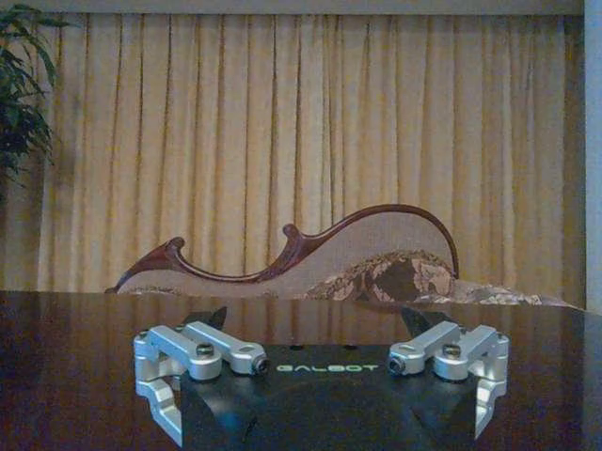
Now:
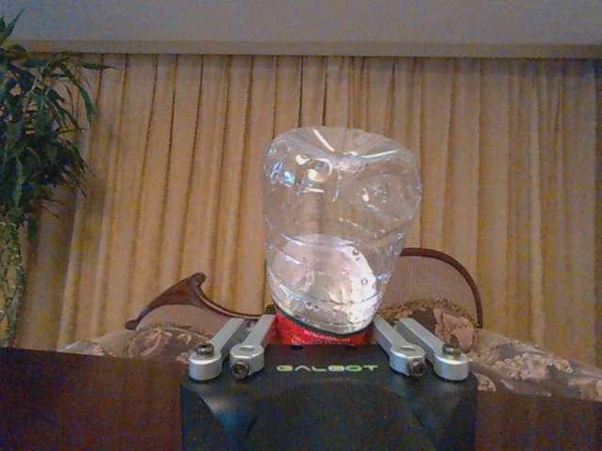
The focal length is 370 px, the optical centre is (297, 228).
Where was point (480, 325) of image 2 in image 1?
[456, 273]
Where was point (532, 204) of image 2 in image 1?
[505, 161]
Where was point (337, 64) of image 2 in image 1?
[311, 23]
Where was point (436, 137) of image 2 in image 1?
[412, 97]
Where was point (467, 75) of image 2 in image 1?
[441, 34]
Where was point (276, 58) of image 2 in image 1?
[247, 18]
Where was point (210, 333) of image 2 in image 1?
[192, 294]
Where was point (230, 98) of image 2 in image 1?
[202, 60]
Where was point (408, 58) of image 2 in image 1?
[382, 17]
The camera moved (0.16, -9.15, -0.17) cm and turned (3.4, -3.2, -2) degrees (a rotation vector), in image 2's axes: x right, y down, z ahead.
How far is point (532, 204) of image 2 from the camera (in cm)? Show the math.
Match in image 1: (505, 161)
Lens distortion: small
With the camera's turn undone = (505, 161) rotated by (-3.4, 3.2, 2) degrees = (533, 189)
Disparity in y = 189 - 204 = -15 px
Pixels from centre = 189 - 228 = -39 px
Depth = (focal length * move down - pixels from centre * move ahead) / disparity = (370 * (-9.15) - (-39) * (-0.17)) / (-15) = (-3385.5 - 6.63) / (-15) = -3392.13 / (-15) = 226.1 cm
